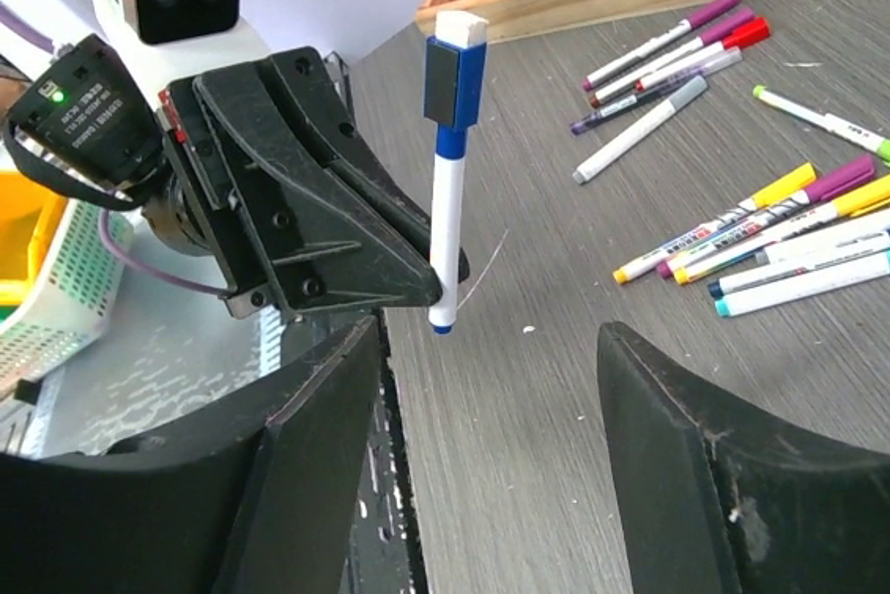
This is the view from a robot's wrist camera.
<question>What's the sideways correction so the jaws line up with the yellow cap seen at x=887, y=188? Round it.</question>
<answer>Right 0.22 metres.</answer>
<question>Can you tell which is nearer the fingertips, the purple pen cap seen at x=852, y=175 or the lilac pen seen at x=709, y=13?</question>
<answer>The purple pen cap.</answer>
<question>how far is the yellow cap seen at x=887, y=188 in front of gripper along the direction its pointing
Round it.</question>
<answer>0.17 metres.</answer>
